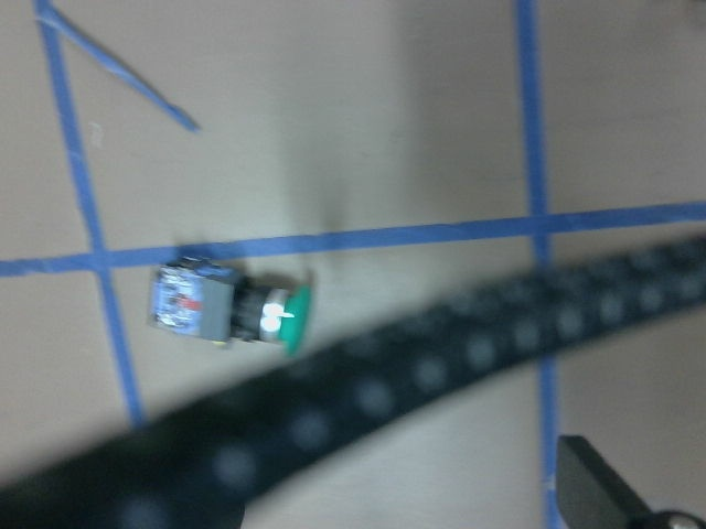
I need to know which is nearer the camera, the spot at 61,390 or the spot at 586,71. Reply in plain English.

The spot at 586,71 is nearer the lens.

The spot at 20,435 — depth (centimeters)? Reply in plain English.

29.6 cm or so.

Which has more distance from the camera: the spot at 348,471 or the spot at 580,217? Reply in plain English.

the spot at 348,471

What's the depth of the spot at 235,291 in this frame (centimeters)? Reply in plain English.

It's about 26.1 cm away.

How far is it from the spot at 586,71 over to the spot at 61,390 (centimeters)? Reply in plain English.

Just about 31.9 cm.

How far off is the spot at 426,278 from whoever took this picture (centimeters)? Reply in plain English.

25.9 cm.

